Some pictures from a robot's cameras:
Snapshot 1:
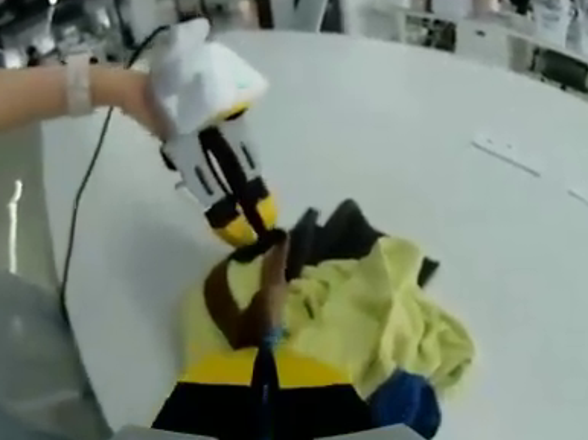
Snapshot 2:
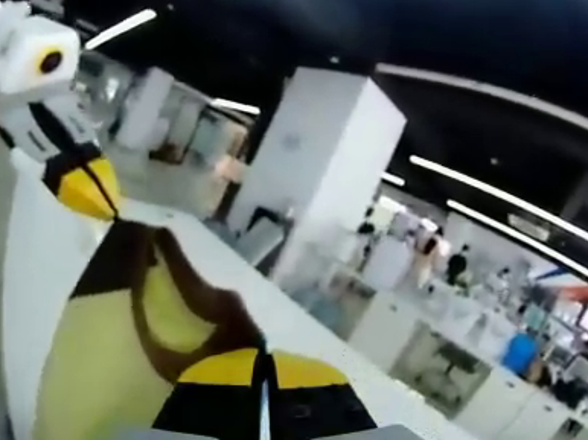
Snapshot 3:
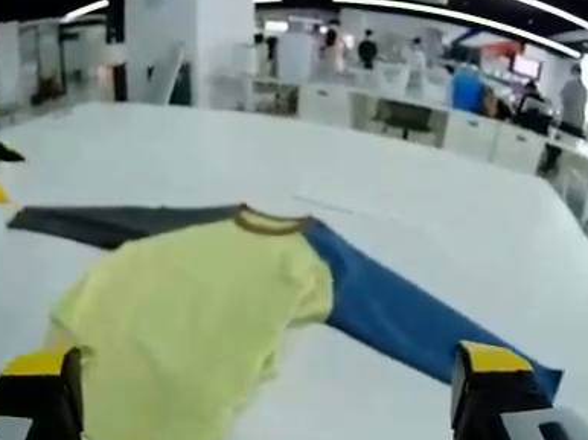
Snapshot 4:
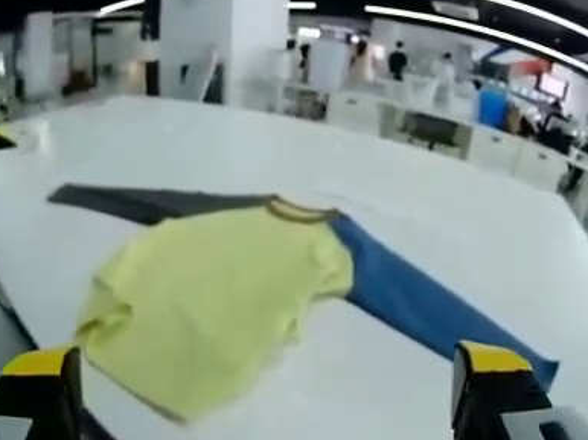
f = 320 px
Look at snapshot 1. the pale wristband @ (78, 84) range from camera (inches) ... 8.3
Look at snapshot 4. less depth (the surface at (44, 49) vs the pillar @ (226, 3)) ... pillar @ (226, 3)
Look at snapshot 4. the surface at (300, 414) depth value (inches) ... 10.1
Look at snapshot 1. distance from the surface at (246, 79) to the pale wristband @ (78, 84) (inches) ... 5.9
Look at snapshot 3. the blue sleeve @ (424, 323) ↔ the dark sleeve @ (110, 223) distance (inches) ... 20.0
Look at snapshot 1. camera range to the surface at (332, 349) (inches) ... 7.7
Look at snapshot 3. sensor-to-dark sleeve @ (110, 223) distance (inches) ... 19.4
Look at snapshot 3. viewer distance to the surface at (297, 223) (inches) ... 21.2
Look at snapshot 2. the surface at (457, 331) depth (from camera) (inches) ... 84.8
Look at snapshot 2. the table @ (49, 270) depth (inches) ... 28.7
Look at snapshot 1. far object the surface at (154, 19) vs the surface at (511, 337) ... surface at (154, 19)
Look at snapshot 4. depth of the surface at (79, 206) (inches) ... 20.6
